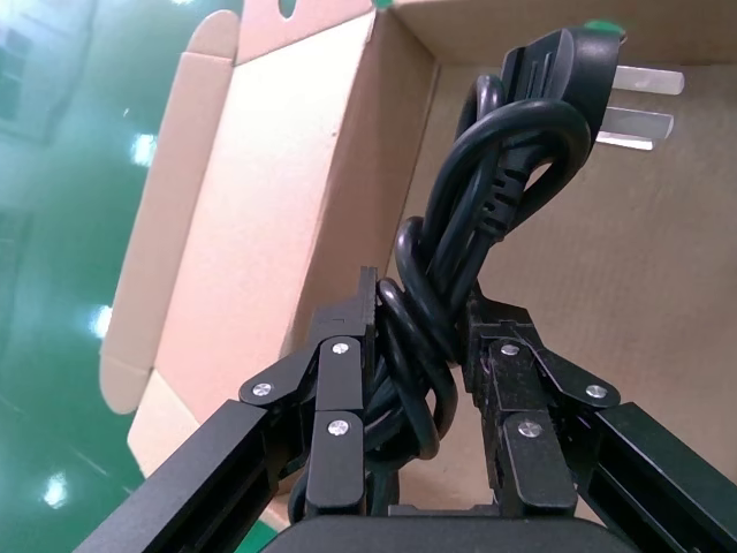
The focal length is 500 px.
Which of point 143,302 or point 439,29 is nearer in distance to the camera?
point 439,29

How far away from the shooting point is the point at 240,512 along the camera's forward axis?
9.6cm

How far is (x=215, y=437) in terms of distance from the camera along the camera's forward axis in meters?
0.095

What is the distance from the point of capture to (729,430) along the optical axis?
181 millimetres

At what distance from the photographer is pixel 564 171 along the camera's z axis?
0.122 meters

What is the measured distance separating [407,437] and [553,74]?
0.106 meters

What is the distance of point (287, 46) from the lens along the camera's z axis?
0.283m

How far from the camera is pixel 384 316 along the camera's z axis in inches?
5.69

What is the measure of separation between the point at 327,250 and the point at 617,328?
0.132 m

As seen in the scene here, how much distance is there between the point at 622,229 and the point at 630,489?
14.3 centimetres

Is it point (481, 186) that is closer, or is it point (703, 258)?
point (481, 186)

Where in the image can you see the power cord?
(477, 196)

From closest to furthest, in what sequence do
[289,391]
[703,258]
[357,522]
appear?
[357,522]
[289,391]
[703,258]

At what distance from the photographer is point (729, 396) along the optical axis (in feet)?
0.596

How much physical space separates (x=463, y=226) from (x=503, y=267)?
11.2 cm

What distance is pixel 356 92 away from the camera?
0.758ft

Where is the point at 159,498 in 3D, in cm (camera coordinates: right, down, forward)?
(-3.4, 3.6, 8.2)

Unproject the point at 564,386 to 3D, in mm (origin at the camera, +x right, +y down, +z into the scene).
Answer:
(43, 24, 108)
